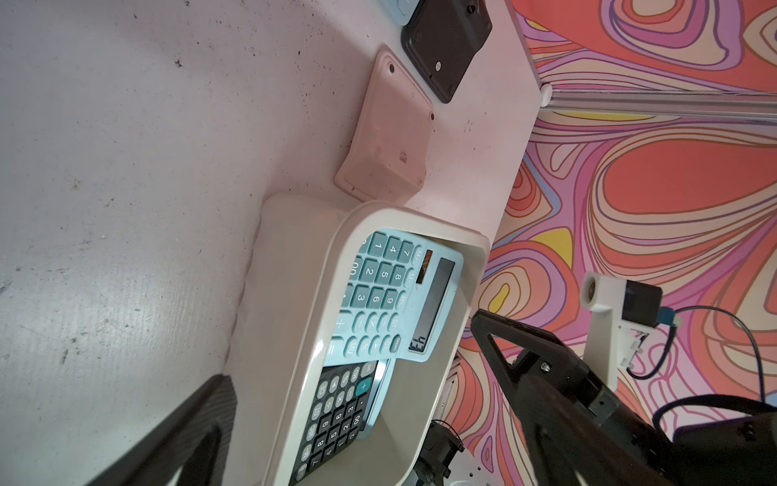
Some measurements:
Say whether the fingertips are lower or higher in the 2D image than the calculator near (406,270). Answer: lower
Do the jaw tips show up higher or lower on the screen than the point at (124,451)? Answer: higher
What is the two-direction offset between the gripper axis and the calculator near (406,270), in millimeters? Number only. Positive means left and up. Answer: -15, -53
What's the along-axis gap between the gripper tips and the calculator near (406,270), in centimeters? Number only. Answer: 15.4
